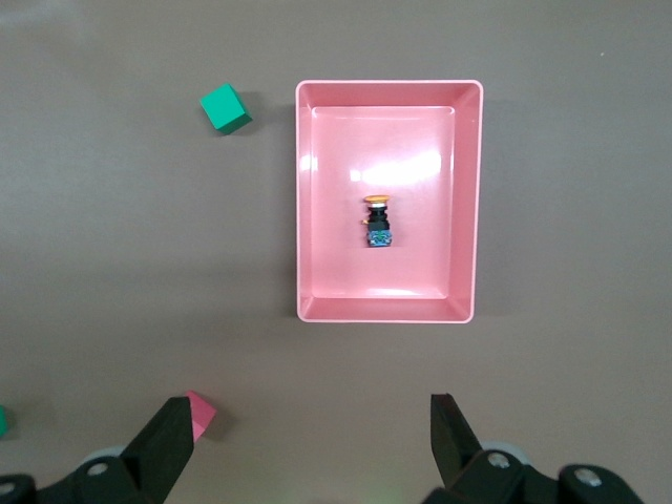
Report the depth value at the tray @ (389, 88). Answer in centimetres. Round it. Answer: Around 55 cm.
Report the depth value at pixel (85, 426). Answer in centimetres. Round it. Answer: Around 70 cm.
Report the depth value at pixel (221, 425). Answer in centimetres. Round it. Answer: Around 69 cm.
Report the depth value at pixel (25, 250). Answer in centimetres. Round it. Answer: Around 66 cm.
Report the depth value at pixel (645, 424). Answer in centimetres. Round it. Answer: Around 67 cm.
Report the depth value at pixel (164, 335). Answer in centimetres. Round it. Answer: Around 68 cm.
